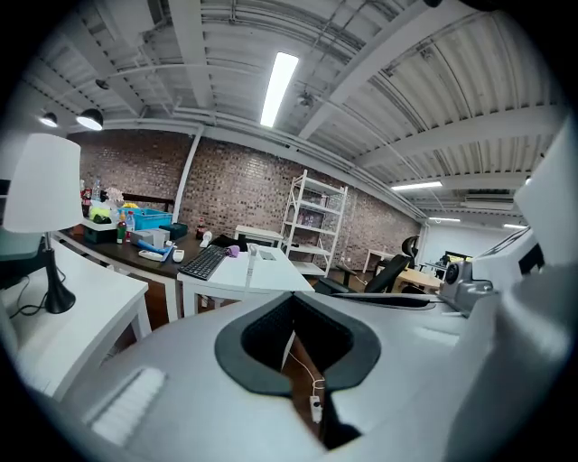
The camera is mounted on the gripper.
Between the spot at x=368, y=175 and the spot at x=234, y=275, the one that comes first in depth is the spot at x=234, y=275.
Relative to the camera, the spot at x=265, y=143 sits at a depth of 2.56 m.
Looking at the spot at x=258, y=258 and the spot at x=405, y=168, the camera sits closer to the spot at x=258, y=258.
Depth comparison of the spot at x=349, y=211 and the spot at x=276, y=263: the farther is the spot at x=349, y=211.
